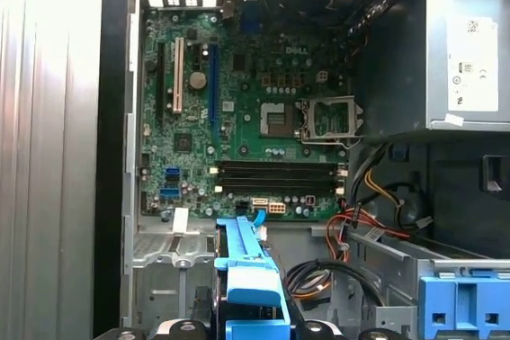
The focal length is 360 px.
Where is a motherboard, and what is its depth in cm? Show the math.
Pixel: (251, 113)
Edge pixels: (248, 214), (251, 26)
Size in the image = sqrt((251 - 248)**2 + (214 - 26)**2) = 188 px
Physical size ~ 22.3 cm
Depth = focal length * physical size / size in the image = 360 * 22.3 / 188 = 42.7 cm
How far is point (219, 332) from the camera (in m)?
0.12
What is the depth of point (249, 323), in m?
0.12
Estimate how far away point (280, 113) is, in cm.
42.4
